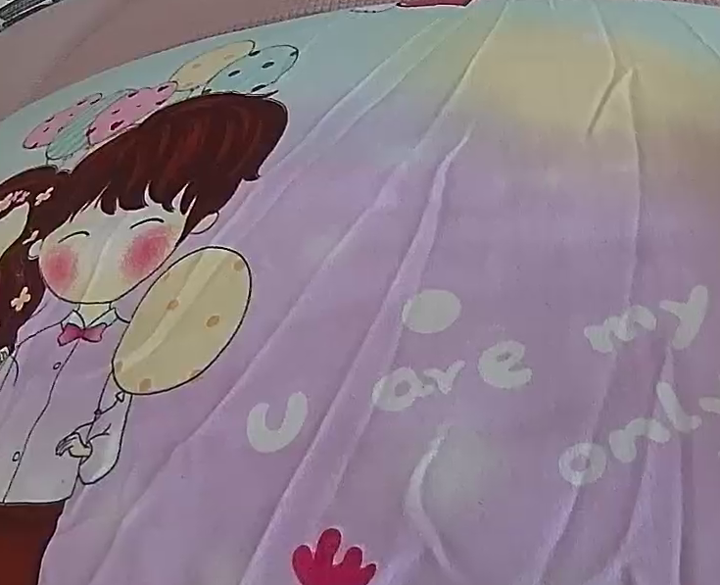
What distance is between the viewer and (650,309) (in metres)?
0.173

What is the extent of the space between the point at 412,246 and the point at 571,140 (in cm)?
8.2

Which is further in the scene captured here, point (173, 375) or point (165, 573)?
point (173, 375)

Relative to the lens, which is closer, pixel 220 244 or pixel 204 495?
pixel 204 495

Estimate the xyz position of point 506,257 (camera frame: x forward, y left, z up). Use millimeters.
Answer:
(200, -49, 13)

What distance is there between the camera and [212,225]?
0.253 m

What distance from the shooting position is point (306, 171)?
0.841ft

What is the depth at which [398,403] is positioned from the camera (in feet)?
0.580

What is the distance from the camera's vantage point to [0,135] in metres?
0.450

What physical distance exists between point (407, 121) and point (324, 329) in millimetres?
112

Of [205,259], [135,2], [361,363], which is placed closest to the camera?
[361,363]

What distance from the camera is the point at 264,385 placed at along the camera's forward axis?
19.5 centimetres

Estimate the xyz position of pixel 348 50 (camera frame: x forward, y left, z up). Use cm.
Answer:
(32.5, 1.1, 13.9)

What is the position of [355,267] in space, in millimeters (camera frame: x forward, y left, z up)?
(216, 2, 9)

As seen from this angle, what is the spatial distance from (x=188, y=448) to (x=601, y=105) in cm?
21.4

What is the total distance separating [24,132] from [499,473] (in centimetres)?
44.4

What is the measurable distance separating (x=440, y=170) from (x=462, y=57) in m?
0.093

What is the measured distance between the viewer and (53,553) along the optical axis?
17.7cm

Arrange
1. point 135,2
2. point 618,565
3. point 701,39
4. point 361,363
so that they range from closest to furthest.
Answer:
point 618,565 < point 361,363 < point 701,39 < point 135,2

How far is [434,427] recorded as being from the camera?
0.168 m

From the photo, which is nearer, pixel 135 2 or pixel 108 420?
pixel 108 420

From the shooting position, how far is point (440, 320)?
0.629 feet

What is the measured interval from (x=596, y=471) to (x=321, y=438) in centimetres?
8.0
